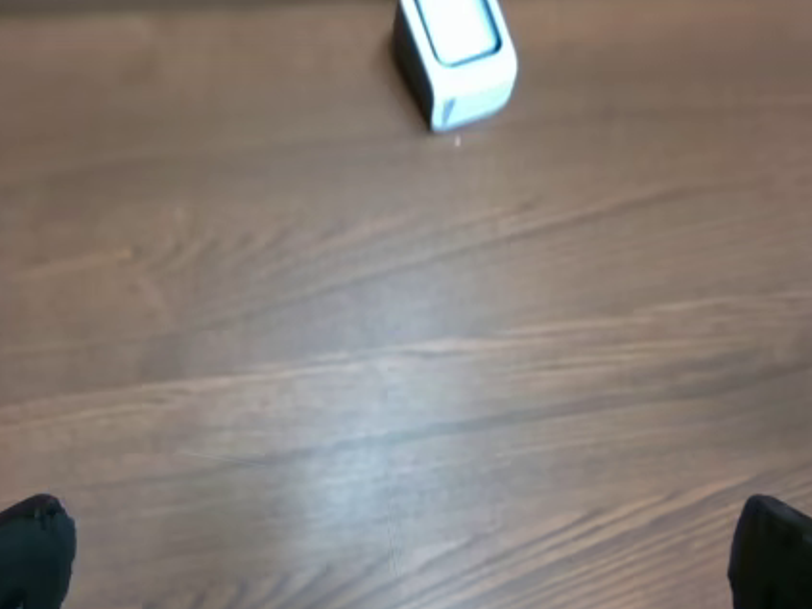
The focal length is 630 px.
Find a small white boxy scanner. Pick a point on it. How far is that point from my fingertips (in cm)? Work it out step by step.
Where the fingertips would meet: at (383, 529), depth: about 9.5 cm
Small white boxy scanner: at (453, 48), depth: about 56.1 cm
Forward = object depth - fingertip depth = 56.1 - 9.5 = 46.6 cm
Right of the fingertips: about 5.9 cm
Down from the fingertips: about -26.8 cm
Straight-line distance = sqrt(forward^2 + right^2 + down^2) = sqrt(46.6^2 + 5.9^2 + (-26.8)^2) = 54.1 cm
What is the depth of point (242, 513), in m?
0.482
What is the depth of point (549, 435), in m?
0.535
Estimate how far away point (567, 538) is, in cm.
50.9
